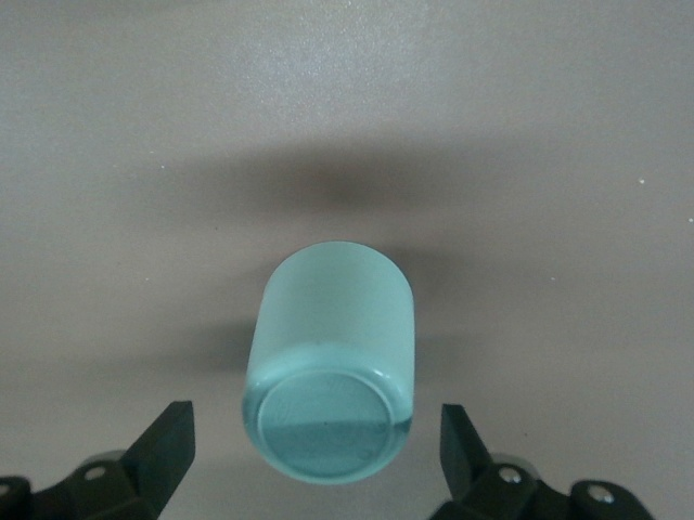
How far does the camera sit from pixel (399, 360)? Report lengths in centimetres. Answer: Pixel (399, 360) sits about 14.0 centimetres away.
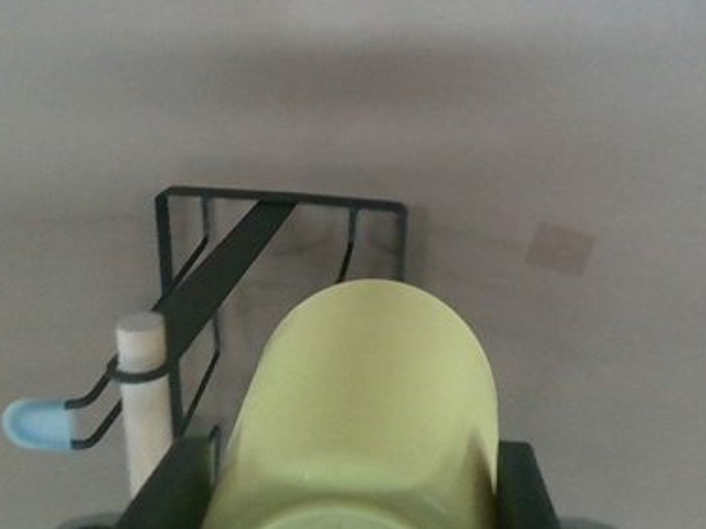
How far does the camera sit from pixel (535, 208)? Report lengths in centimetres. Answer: Pixel (535, 208) sits about 36.3 centimetres away.
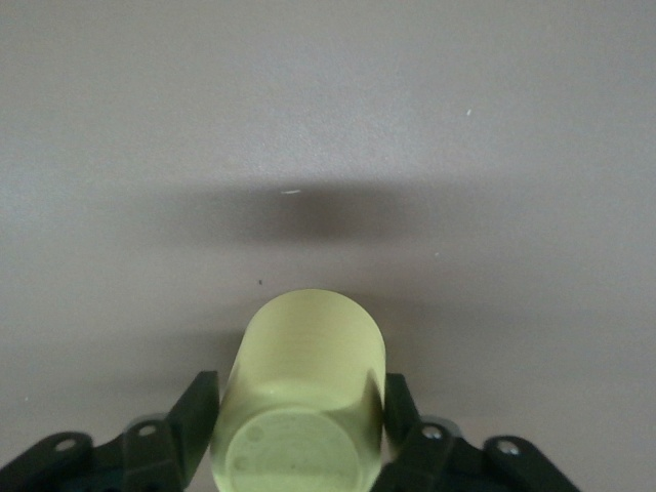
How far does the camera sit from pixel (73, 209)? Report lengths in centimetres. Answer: Pixel (73, 209) sits about 19.9 centimetres away.
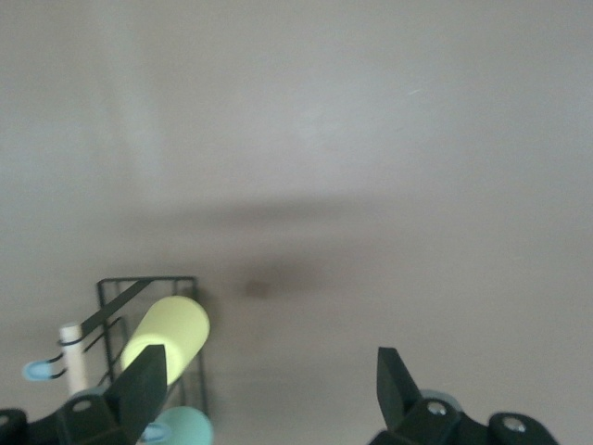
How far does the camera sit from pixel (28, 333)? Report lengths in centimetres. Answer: Pixel (28, 333) sits about 49.6 centimetres away.
